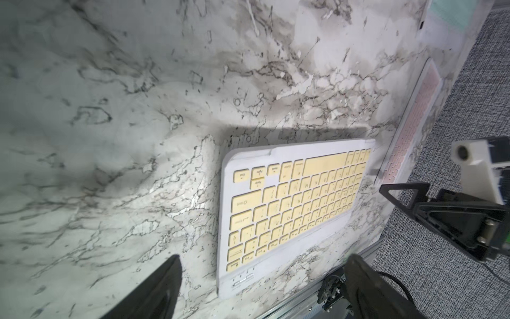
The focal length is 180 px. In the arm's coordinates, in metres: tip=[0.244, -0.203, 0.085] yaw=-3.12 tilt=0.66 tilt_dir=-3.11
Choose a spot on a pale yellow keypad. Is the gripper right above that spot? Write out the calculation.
Pale yellow keypad: at (285, 206)
Going straight down, the gripper lands at: (206, 194)
Error right in the image ≈ 0.074 m
Error up in the image ≈ -0.037 m
Image right, in the arm's axes = (cos(yaw), sin(yaw)) = (cos(-3.12), sin(-3.12)) = (-1.000, -0.022)
Image up, in the arm's axes = (-sin(yaw), cos(yaw)) = (0.022, -1.000)
Move = error right × image right + error up × image up = 0.074 × (-1.000, -0.022) + (-0.037) × (0.022, -1.000) = (-0.075, 0.035) m
New position = tip + move = (0.244, -0.203) + (-0.075, 0.035) = (0.169, -0.168) m
Length of the move = √((-0.075)² + 0.035²) = 0.083 m
Lined up (within 0.02 m)? 0.083 ≥ 0.02, so no
